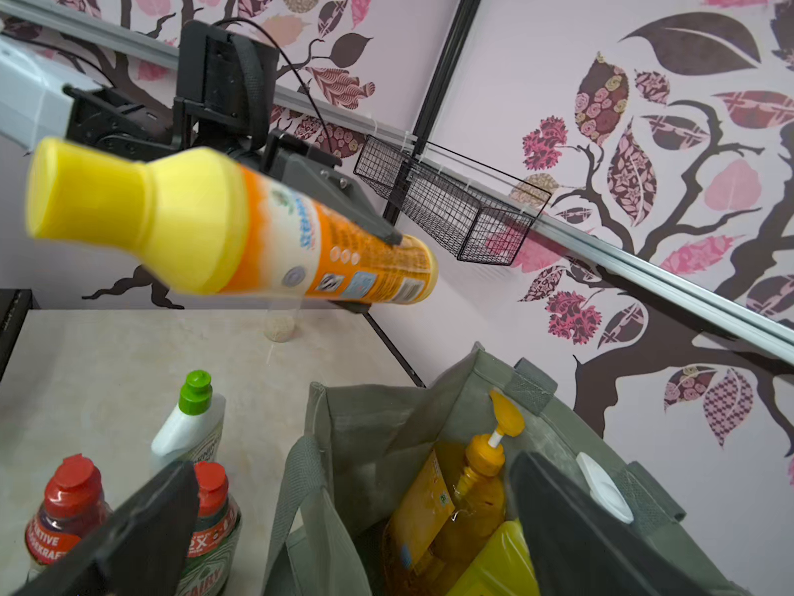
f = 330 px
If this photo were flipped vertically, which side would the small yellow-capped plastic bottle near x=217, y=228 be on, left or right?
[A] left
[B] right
[A] left
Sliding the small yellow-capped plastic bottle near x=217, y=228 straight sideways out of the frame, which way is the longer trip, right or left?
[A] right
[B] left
[A] right
